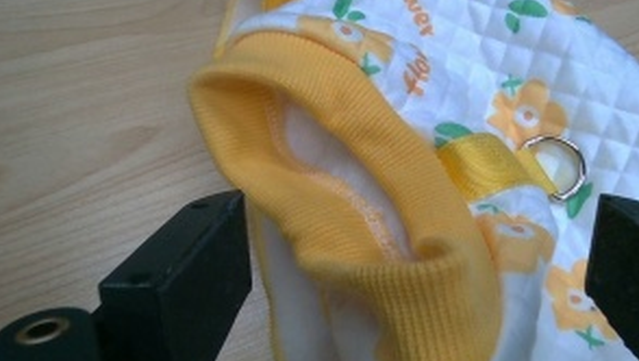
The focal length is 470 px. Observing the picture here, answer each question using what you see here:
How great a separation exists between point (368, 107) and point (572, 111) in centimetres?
8.2

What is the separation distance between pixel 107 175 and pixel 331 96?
86mm

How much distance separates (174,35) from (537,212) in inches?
6.23

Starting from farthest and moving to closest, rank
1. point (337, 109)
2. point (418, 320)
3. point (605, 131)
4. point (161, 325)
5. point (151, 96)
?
1. point (151, 96)
2. point (605, 131)
3. point (337, 109)
4. point (418, 320)
5. point (161, 325)

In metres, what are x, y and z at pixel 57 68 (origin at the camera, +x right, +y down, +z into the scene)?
(-0.098, -0.042, 0.192)

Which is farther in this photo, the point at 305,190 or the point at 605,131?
the point at 605,131

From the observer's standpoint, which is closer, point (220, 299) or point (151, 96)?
point (220, 299)

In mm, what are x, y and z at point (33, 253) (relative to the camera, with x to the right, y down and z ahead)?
(-87, 23, 154)

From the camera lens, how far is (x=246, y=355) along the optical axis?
14.0 centimetres

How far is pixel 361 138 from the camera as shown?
0.419ft

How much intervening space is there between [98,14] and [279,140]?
0.116 meters

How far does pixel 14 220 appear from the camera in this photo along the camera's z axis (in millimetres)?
160

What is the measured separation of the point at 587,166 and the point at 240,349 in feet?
0.428

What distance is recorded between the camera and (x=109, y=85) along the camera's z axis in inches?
7.43

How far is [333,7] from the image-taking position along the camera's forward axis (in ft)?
0.535

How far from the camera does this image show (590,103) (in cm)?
15.7

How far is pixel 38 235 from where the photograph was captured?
158mm

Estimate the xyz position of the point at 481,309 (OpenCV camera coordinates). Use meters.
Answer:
(0.032, 0.025, 0.089)

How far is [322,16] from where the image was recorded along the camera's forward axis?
0.152 meters

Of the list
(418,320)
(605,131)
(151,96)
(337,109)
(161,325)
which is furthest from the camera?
(151,96)

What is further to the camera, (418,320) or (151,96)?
(151,96)

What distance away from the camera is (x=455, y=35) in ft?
0.567

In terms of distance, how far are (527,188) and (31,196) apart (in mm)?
156
